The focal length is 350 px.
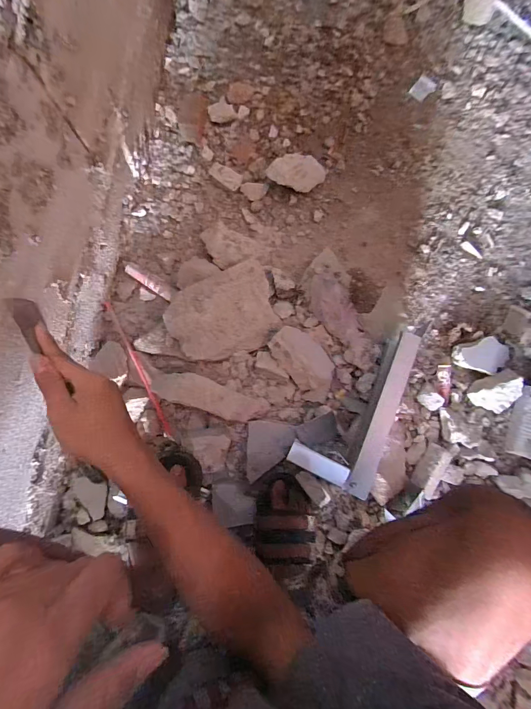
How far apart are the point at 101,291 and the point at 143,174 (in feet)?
0.827

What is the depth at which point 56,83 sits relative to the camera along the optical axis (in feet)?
1.230

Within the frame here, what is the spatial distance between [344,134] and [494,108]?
0.340 meters

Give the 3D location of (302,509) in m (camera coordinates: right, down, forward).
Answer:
(0.062, 0.260, 0.583)

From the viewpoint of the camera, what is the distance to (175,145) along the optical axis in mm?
677

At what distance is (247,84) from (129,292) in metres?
0.480

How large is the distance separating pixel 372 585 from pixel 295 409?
0.331 metres

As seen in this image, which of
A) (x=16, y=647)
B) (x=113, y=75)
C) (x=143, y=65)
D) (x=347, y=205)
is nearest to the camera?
(x=16, y=647)

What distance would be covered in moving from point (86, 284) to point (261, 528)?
1.618ft

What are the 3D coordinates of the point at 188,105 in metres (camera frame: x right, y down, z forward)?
(-0.152, -0.491, 0.683)

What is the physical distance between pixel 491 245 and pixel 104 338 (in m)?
0.801

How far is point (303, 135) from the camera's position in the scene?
0.713 m

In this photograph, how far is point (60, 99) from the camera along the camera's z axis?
1.270 ft

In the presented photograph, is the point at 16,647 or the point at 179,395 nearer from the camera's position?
the point at 16,647

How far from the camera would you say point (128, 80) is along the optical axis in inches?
20.29

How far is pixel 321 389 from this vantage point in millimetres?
626

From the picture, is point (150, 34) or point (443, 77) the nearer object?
point (150, 34)

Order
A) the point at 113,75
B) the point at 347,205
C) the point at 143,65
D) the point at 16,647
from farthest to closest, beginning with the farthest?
the point at 347,205
the point at 143,65
the point at 113,75
the point at 16,647

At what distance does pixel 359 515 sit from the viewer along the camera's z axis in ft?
2.089

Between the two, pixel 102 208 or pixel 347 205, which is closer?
pixel 102 208

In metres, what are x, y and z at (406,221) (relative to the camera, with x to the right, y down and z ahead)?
(0.291, -0.274, 0.713)

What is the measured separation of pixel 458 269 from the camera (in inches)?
28.55

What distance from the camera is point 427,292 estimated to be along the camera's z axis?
719 mm
